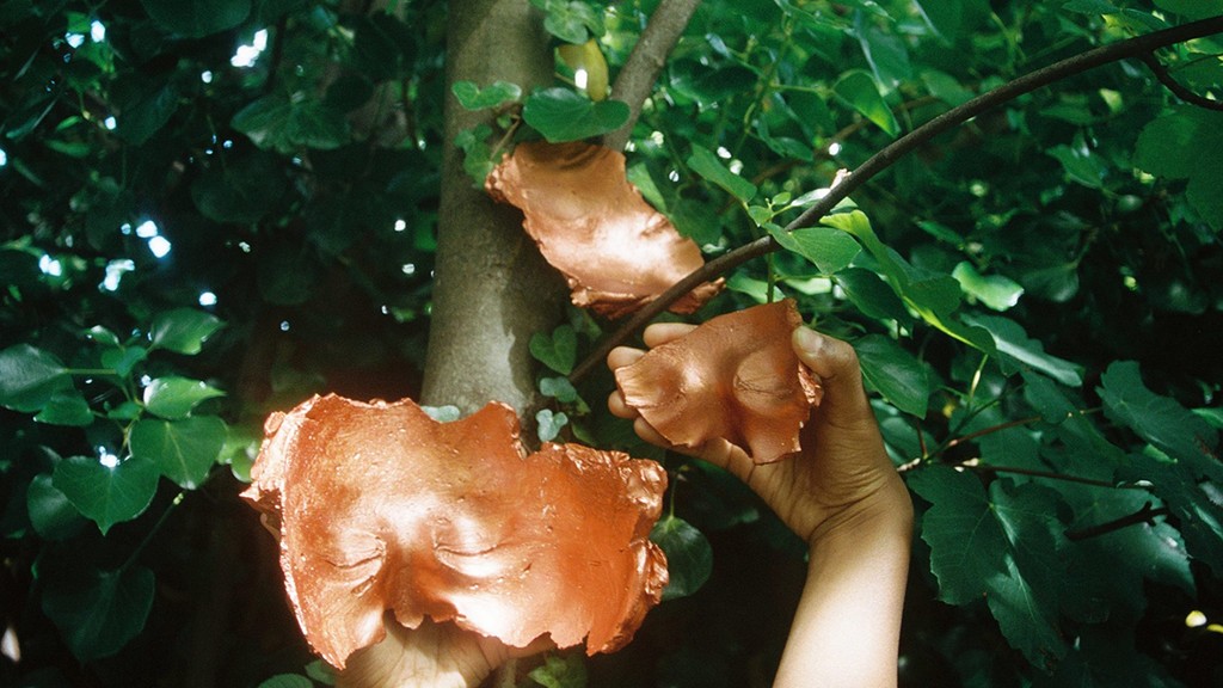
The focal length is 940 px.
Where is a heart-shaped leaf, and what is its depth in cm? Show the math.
Location: (106, 487)
Endpoints: (51, 481), (154, 492)
Span in pixels = sqrt((154 - 51)**2 + (492 - 481)**2) = 104 px
Real span ~ 5.8 cm
Distance = focal length * real span / span in pixels = 940 * 5.8 / 104 = 52.4 cm
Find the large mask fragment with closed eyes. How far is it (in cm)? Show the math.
Location: (455, 528)
Endpoints: (243, 495), (664, 560)
Span in pixels = sqrt((664 - 243)**2 + (560 - 495)**2) = 426 px
Real span ~ 21.3 cm
Distance = focal length * real span / span in pixels = 940 * 21.3 / 426 = 47.0 cm
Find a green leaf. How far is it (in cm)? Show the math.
Location: (997, 554)
Endpoints: (940, 467), (1061, 655)
Span in pixels = sqrt((1061 - 940)**2 + (655 - 467)**2) = 224 px
Real span ~ 12.3 cm
Distance = focal length * real span / span in pixels = 940 * 12.3 / 224 = 51.6 cm
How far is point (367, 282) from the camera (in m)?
0.747
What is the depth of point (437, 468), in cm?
48.6
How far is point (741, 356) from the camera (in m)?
0.475
